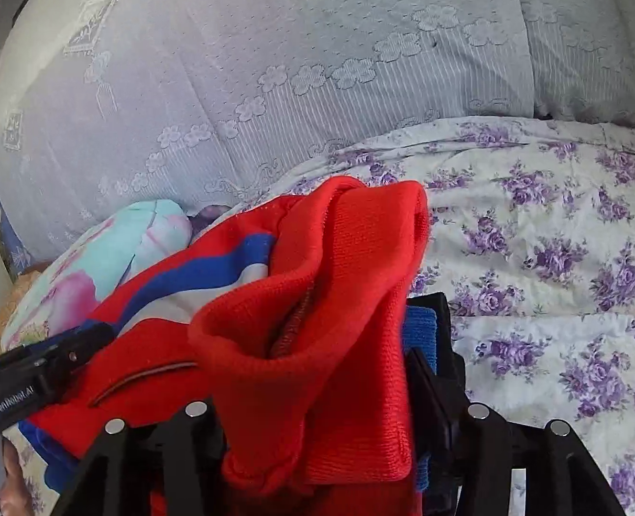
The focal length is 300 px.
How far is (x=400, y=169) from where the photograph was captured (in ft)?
1.00

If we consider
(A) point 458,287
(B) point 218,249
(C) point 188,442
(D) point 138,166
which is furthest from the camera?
(D) point 138,166

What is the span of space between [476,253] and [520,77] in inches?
9.04

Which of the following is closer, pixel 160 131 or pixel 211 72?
pixel 211 72

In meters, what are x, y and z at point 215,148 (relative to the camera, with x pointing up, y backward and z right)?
(0.181, -0.442, -0.168)

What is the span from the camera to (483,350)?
20.3 centimetres

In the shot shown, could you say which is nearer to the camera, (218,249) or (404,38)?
(218,249)

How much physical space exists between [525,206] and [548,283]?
0.08 m

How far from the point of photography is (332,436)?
0.221ft

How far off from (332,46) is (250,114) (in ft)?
0.51

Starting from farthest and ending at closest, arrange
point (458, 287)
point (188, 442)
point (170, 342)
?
1. point (458, 287)
2. point (170, 342)
3. point (188, 442)

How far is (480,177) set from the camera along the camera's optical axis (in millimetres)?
256

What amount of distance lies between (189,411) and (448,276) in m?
0.25

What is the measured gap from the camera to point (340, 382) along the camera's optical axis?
2.91 inches

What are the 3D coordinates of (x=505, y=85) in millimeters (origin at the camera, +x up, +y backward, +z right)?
(210, -250, 213)

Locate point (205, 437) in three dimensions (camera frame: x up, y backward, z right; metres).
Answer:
(-0.050, -0.068, -0.033)

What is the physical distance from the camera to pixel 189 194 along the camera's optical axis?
49.7 centimetres

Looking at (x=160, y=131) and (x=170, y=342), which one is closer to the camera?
(x=170, y=342)

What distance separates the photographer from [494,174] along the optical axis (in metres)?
0.25

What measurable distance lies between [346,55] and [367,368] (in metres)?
0.35

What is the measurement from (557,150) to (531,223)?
0.12 meters

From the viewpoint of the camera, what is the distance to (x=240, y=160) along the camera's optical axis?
0.44 meters

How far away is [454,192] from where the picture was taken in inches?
10.39
